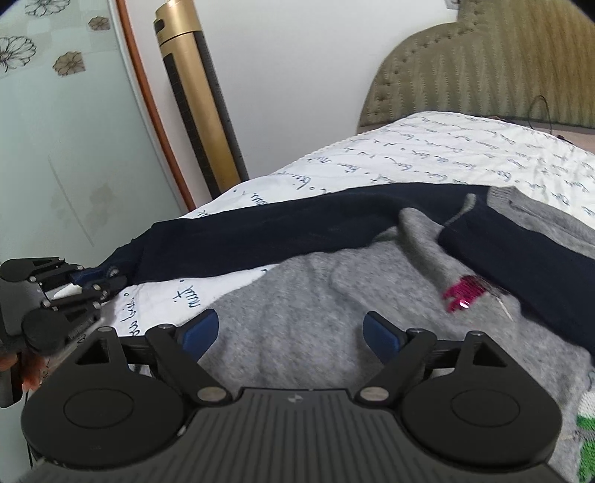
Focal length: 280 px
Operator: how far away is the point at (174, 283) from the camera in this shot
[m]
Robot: 0.276 m
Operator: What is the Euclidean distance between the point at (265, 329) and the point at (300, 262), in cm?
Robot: 7.6 cm
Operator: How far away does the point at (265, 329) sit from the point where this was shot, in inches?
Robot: 7.7 in
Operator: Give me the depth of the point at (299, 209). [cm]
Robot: 30.8 cm
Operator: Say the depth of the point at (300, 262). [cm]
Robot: 24.9 cm
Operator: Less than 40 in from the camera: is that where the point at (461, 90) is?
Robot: yes
